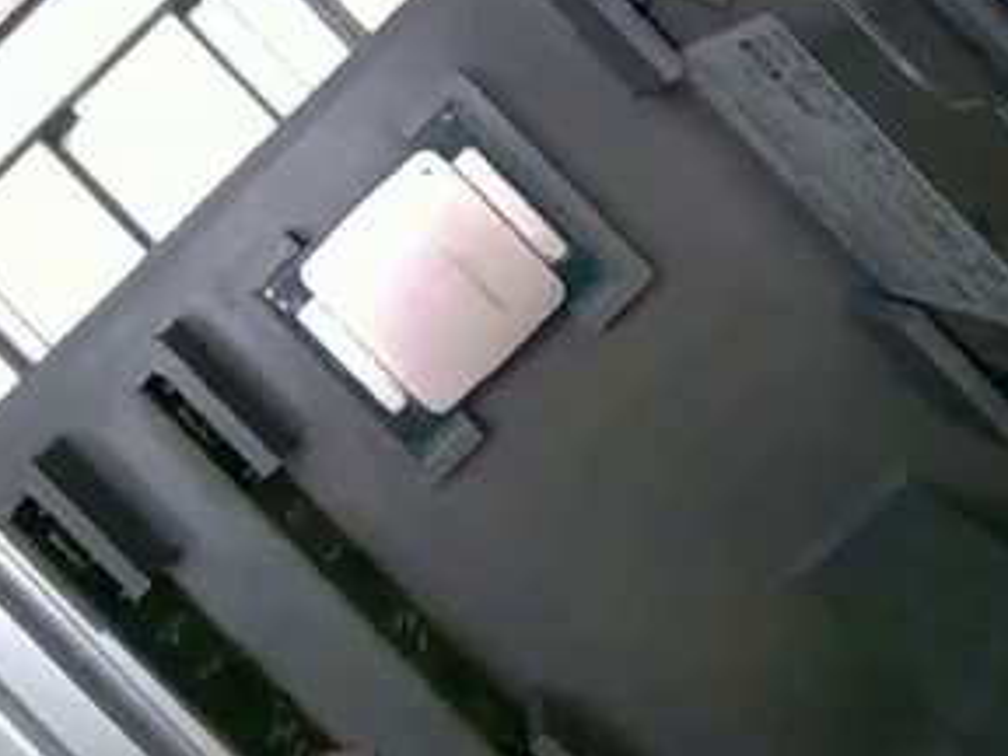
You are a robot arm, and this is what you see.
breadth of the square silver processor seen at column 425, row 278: 48 millimetres
